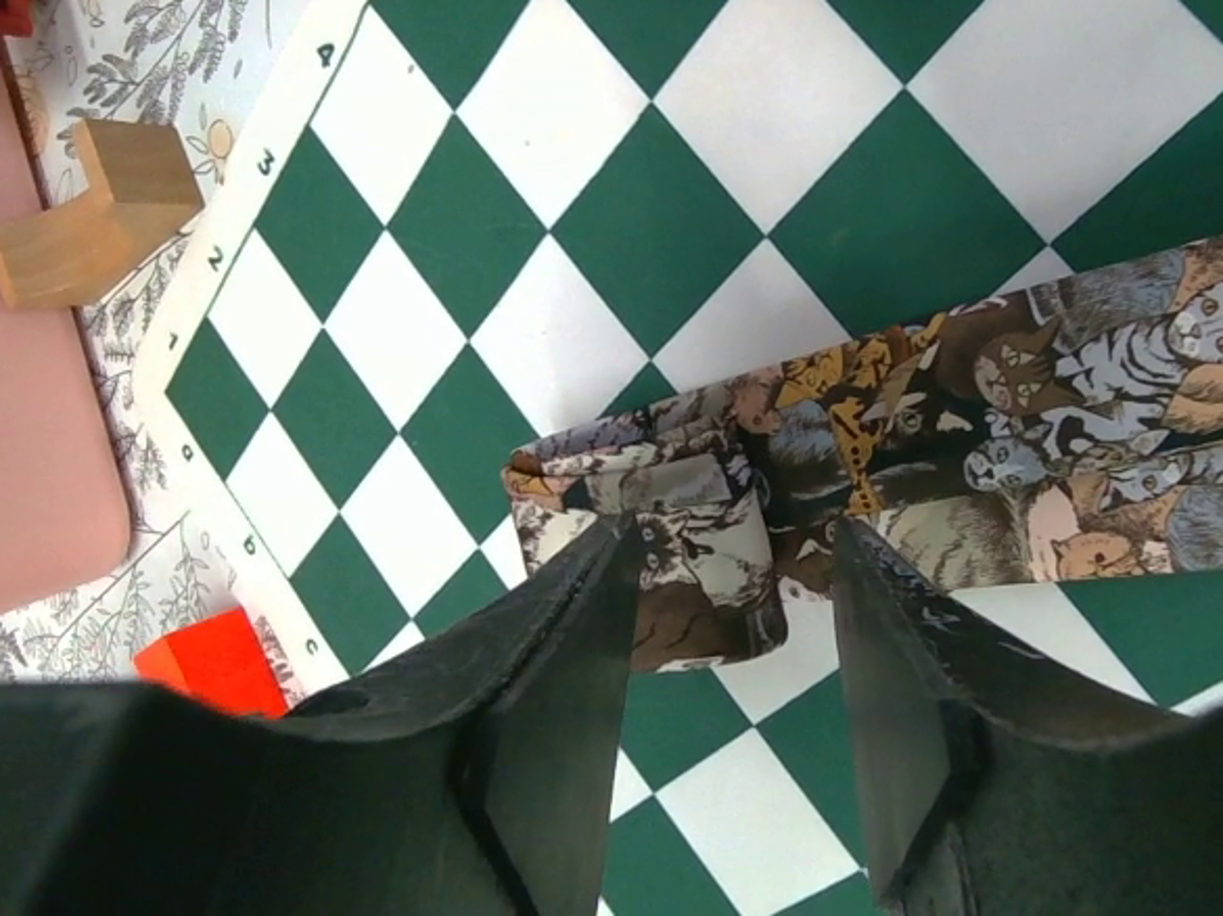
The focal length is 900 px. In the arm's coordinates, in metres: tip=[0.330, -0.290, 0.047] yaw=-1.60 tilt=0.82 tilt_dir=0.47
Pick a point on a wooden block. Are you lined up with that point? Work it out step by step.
Wooden block: pixel (74, 247)
Going straight down, the gripper lands at: (747, 524)
Offset right in the picture ~ -0.241 m
Offset up in the picture ~ 0.050 m
Picture right, in the arm's axes = (cos(yaw), sin(yaw)) = (cos(-1.60), sin(-1.60)) = (-0.029, -1.000)
Picture up, in the arm's axes = (-sin(yaw), cos(yaw)) = (1.000, -0.029)
Move = offset right * picture right + offset up * picture up = -0.241 * (-0.029, -1.000) + 0.050 * (1.000, -0.029) = (0.057, 0.240) m
New position = tip + move = (0.330, -0.290) + (0.057, 0.240) = (0.387, -0.050) m
Distance to move = sqrt(0.057**2 + 0.240**2) = 0.247 m
Lined up (within 0.02 m)? 0.247 >= 0.02, so no
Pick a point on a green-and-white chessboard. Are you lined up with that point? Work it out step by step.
Green-and-white chessboard: pixel (628, 164)
Going straight down, the gripper lands at: (747, 524)
Offset right in the picture ~ -0.040 m
Offset up in the picture ~ 0.065 m
Picture right, in the arm's axes = (cos(yaw), sin(yaw)) = (cos(-1.60), sin(-1.60)) = (-0.029, -1.000)
Picture up, in the arm's axes = (-sin(yaw), cos(yaw)) = (1.000, -0.029)
Move = offset right * picture right + offset up * picture up = -0.040 * (-0.029, -1.000) + 0.065 * (1.000, -0.029) = (0.066, 0.038) m
New position = tip + move = (0.330, -0.290) + (0.066, 0.038) = (0.396, -0.252) m
Distance to move = sqrt(0.066**2 + 0.038**2) = 0.076 m
Lined up (within 0.02 m)? 0.076 >= 0.02, so no
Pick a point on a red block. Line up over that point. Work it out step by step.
Red block: pixel (203, 659)
Going straight down, the gripper lands at: (747, 524)
Offset right in the picture ~ -0.193 m
Offset up in the picture ~ -0.074 m
Picture right, in the arm's axes = (cos(yaw), sin(yaw)) = (cos(-1.60), sin(-1.60)) = (-0.029, -1.000)
Picture up, in the arm's axes = (-sin(yaw), cos(yaw)) = (1.000, -0.029)
Move = offset right * picture right + offset up * picture up = -0.193 * (-0.029, -1.000) + (-0.074) * (1.000, -0.029) = (-0.068, 0.195) m
New position = tip + move = (0.330, -0.290) + (-0.068, 0.195) = (0.262, -0.095) m
Distance to move = sqrt((-0.068)**2 + 0.195**2) = 0.207 m
Lined up already (within 0.02 m)? 0.207 >= 0.02, so no
